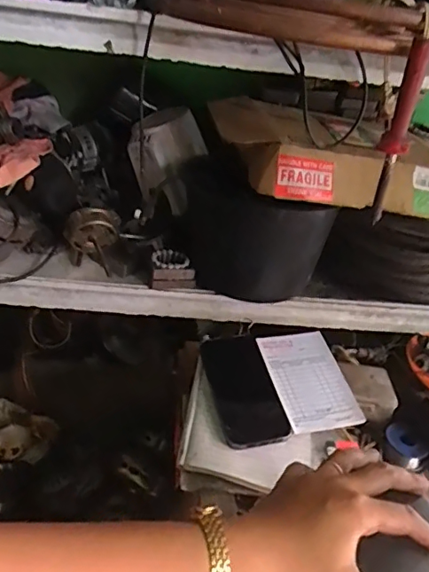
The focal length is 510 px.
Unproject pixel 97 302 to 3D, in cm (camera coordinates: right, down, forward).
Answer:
(-17.8, 2.4, 78.8)

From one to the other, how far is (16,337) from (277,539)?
89.1cm

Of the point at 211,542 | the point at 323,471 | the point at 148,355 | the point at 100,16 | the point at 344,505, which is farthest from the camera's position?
the point at 148,355

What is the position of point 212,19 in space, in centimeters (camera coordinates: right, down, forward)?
(-0.3, -30.2, 55.7)

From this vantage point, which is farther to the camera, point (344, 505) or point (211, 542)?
point (344, 505)

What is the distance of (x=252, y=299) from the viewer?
80.9cm

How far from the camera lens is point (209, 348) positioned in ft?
2.404

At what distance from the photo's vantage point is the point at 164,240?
84.5cm

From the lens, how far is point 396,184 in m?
0.659

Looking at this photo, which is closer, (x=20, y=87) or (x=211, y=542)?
(x=211, y=542)

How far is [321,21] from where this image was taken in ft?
1.573

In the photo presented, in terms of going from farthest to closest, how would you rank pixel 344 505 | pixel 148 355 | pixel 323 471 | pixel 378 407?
pixel 148 355, pixel 378 407, pixel 323 471, pixel 344 505

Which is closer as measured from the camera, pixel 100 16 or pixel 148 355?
pixel 100 16

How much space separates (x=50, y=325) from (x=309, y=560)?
2.166 feet

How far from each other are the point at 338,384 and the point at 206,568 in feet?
1.323

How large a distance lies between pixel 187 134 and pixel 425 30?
1.480ft

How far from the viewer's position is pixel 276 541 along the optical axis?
0.364 meters

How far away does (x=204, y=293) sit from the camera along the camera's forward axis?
80.3cm

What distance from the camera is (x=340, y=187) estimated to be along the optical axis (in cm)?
64.9

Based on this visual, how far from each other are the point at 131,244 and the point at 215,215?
0.156 meters

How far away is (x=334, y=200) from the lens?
2.144ft

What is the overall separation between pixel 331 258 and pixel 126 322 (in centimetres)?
35.3

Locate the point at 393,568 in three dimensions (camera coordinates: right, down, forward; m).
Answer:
(0.128, 0.202, 0.394)
